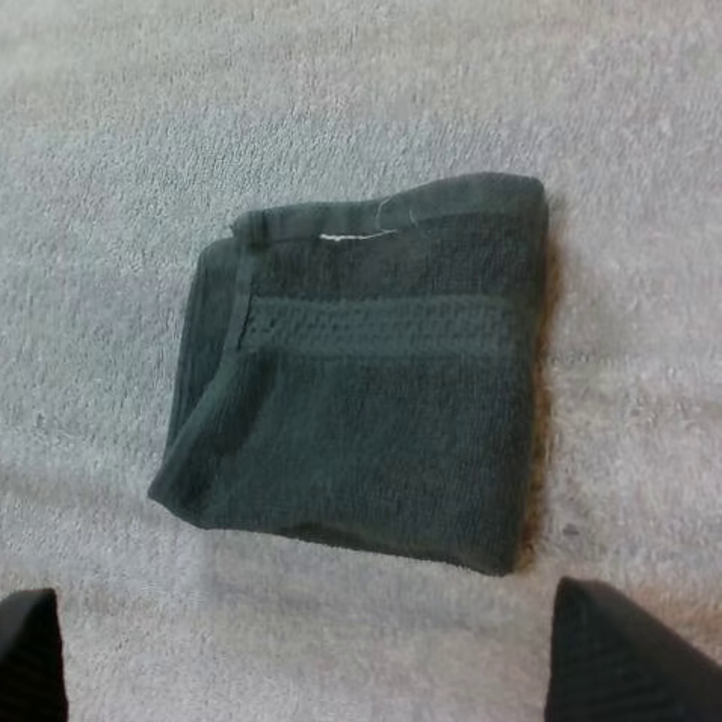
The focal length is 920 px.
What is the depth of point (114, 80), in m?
0.473
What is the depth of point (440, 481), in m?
0.330
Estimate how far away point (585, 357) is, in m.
0.337
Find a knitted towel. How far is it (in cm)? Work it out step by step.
Pixel: (354, 404)
Edges: (330, 542), (385, 198)
Size in pixels = sqrt((385 - 330)^2 + (542 - 198)^2) = 348 px
Real size: about 13.8 cm
Distance = focal length * real size / size in pixels = 920 * 13.8 / 348 = 36.5 cm
